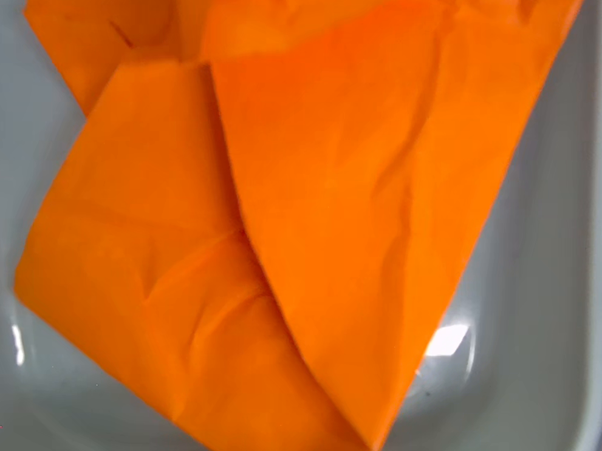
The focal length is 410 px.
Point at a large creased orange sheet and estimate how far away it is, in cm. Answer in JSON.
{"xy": [304, 77], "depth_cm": 6.7}
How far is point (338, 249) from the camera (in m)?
0.068
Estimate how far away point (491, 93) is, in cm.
6.5
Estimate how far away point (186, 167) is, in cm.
7.6
